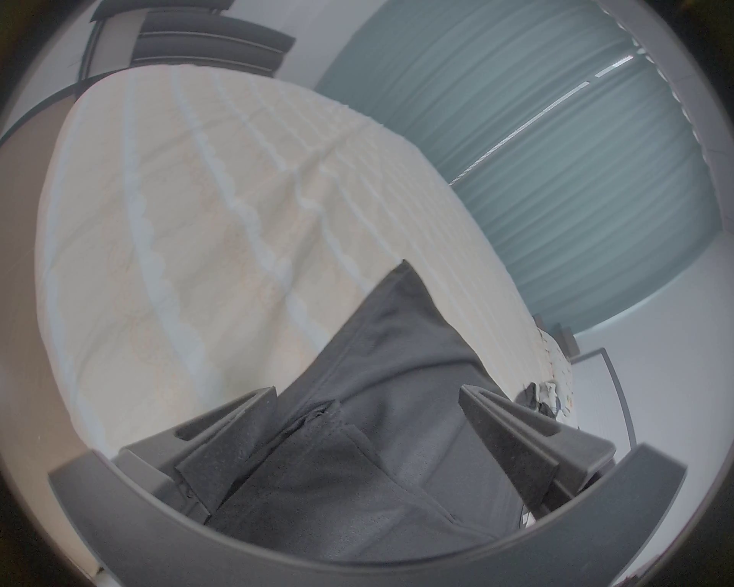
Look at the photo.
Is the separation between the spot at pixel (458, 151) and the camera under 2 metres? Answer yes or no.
Yes
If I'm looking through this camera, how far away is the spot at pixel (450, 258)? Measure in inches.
15.8
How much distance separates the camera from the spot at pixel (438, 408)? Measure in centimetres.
17.5
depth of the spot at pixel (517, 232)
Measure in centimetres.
122.6
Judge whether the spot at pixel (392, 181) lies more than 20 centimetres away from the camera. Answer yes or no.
Yes
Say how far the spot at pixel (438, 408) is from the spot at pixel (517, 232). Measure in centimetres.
159.9
